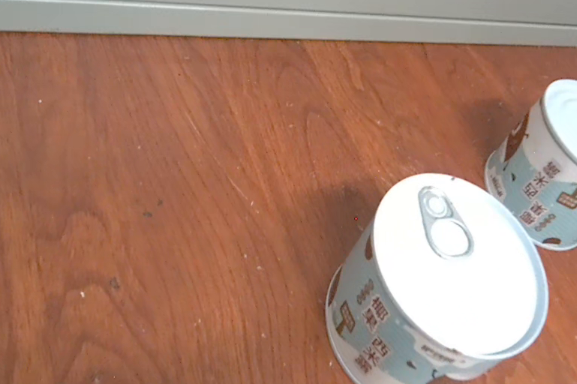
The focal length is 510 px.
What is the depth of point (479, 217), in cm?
21.7
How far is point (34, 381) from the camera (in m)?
0.18
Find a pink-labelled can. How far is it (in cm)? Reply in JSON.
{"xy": [436, 305], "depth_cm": 18.3}
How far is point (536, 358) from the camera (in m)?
0.26
